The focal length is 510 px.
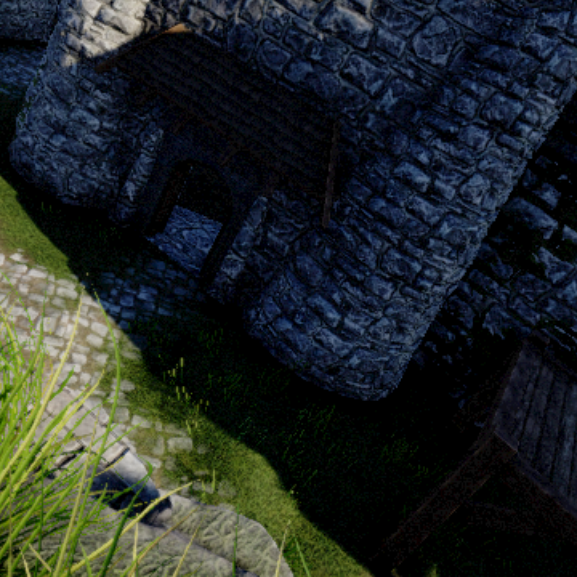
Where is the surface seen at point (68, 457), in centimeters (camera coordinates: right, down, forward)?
(-122, 90, 295)

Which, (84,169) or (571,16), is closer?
(571,16)

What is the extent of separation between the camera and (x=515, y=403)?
850 centimetres

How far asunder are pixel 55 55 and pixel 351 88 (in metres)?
7.35

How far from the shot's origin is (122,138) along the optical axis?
487 inches

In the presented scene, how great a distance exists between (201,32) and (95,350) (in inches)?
277

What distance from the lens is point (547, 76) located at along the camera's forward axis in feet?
27.4

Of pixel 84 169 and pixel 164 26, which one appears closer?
pixel 164 26

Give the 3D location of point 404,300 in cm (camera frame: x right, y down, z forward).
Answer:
(227, 15, 1044)

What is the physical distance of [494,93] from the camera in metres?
8.69

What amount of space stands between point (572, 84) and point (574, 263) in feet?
13.1

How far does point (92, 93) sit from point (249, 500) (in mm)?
9399

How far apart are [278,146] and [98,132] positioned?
5067mm

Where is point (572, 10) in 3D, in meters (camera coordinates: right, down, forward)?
(4.65, -4.57, 8.00)

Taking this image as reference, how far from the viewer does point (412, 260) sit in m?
9.94

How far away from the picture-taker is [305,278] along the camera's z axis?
1135cm

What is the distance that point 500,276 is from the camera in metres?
11.9

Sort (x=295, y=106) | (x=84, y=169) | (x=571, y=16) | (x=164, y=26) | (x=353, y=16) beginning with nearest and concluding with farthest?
(x=571, y=16)
(x=353, y=16)
(x=295, y=106)
(x=164, y=26)
(x=84, y=169)

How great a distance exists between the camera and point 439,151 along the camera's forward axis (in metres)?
9.25

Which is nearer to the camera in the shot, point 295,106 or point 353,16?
point 353,16

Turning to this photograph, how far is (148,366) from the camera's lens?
10147mm

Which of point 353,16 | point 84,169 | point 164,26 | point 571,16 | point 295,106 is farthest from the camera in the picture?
point 84,169

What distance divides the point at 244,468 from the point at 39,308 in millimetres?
4870
